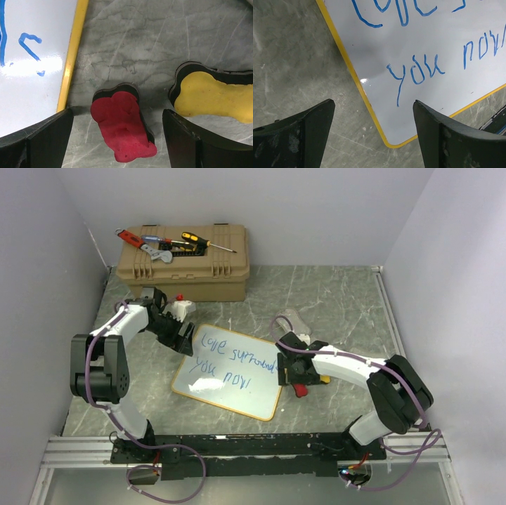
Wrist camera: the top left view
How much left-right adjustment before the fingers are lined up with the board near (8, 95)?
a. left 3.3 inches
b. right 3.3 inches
a
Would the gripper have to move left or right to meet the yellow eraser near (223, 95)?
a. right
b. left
a
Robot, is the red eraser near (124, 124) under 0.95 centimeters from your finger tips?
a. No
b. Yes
a
